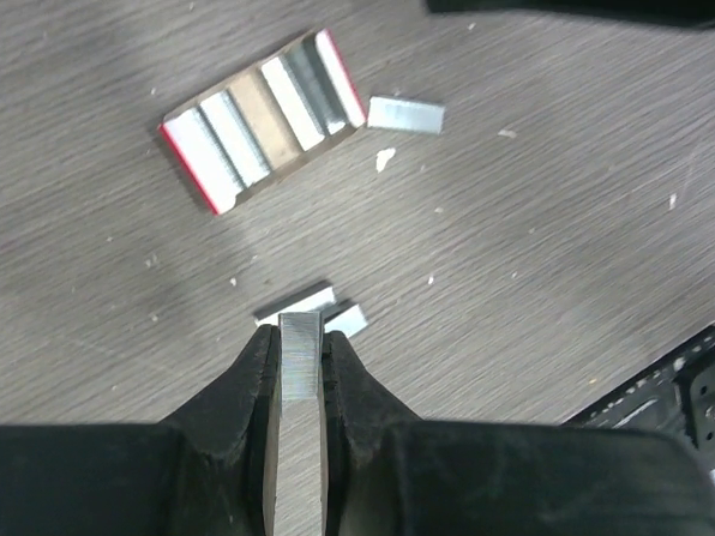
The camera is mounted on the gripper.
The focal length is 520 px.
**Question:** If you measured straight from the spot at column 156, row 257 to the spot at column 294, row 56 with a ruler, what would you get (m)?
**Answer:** about 0.094 m

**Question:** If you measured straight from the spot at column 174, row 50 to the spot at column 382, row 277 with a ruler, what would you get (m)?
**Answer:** about 0.127 m

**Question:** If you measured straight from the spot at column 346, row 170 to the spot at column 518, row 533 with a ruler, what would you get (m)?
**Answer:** about 0.198 m

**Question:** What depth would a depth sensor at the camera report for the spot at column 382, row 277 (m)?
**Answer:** about 0.240 m

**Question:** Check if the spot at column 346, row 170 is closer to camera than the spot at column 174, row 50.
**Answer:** no

